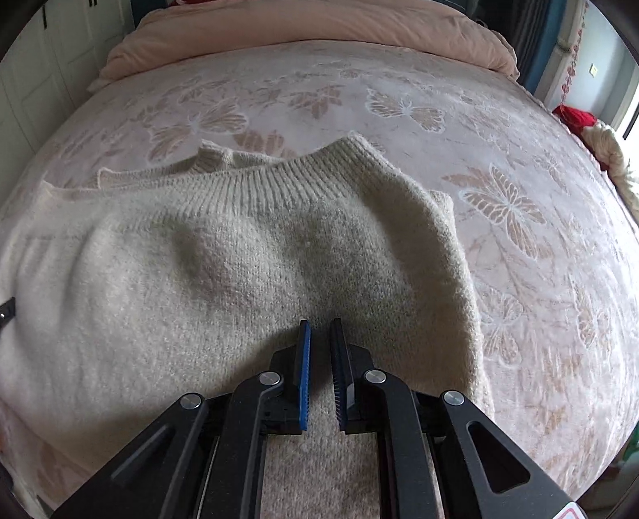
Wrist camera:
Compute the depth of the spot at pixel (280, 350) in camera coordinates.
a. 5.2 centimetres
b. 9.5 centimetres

b. 9.5 centimetres

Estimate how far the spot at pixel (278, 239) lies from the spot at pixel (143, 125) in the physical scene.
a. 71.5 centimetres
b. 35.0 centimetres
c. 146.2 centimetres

b. 35.0 centimetres

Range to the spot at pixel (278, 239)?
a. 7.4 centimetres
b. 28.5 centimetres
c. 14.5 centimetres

c. 14.5 centimetres

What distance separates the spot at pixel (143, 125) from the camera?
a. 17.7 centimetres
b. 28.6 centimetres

b. 28.6 centimetres

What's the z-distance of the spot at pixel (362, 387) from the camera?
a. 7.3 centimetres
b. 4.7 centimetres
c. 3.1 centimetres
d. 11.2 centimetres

a. 7.3 centimetres

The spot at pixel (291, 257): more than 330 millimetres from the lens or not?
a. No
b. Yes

a. No

